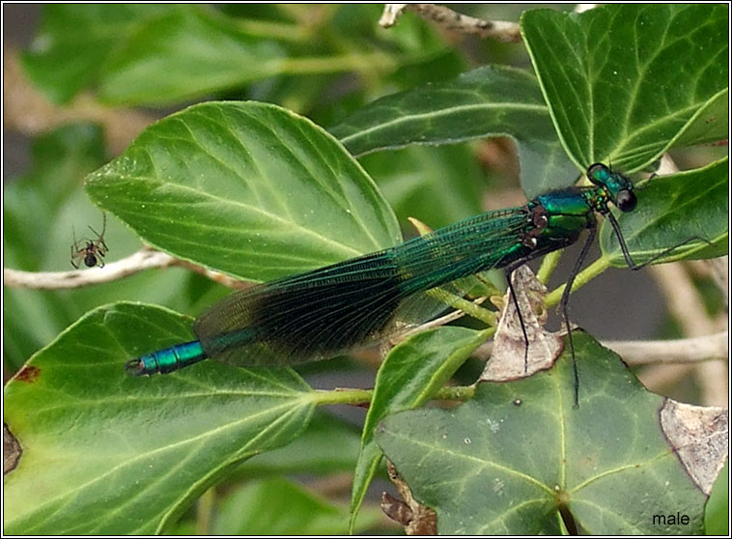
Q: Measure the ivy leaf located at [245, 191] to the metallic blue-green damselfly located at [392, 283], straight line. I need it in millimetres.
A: Roughly 20 millimetres.
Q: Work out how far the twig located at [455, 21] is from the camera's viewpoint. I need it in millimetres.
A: Roughly 112 millimetres.
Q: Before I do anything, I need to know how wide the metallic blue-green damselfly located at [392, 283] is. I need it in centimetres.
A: Roughly 0.7 centimetres.
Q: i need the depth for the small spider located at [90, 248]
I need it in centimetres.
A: Roughly 12.8 centimetres.
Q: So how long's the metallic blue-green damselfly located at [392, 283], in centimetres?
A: Roughly 4.9 centimetres.
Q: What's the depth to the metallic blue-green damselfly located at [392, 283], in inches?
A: Roughly 4.7 inches.
